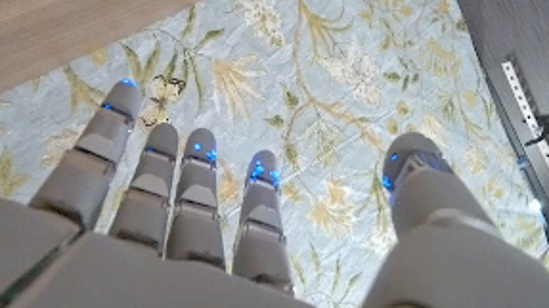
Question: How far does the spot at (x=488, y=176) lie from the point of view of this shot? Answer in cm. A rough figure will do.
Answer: 97cm

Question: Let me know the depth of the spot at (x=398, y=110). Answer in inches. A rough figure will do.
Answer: 33in

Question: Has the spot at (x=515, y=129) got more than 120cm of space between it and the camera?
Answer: Yes

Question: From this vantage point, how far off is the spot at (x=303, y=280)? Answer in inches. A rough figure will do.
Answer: 25in

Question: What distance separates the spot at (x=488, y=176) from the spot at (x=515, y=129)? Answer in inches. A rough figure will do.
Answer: 55in

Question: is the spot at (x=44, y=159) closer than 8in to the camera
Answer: No

